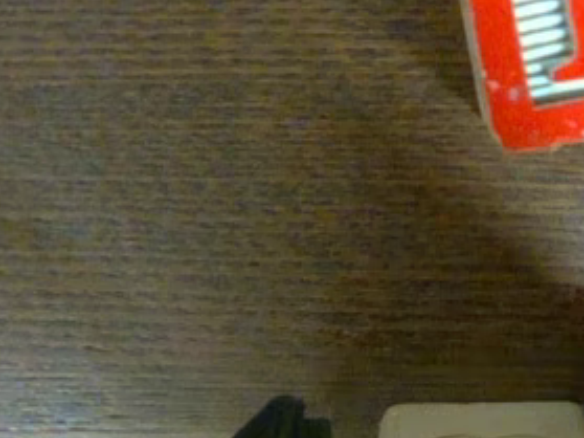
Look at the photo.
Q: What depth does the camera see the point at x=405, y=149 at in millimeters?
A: 95 millimeters
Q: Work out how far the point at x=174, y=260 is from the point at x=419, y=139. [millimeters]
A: 41 millimeters
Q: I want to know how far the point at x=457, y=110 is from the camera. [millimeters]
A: 92 millimeters
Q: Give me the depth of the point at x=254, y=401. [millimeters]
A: 109 millimeters
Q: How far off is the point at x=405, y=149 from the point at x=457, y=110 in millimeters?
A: 9 millimeters
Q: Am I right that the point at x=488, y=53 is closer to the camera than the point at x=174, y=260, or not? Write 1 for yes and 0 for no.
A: 1
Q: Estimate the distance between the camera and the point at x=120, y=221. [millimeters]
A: 107 millimeters
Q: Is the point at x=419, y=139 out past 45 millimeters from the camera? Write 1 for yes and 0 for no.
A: 1
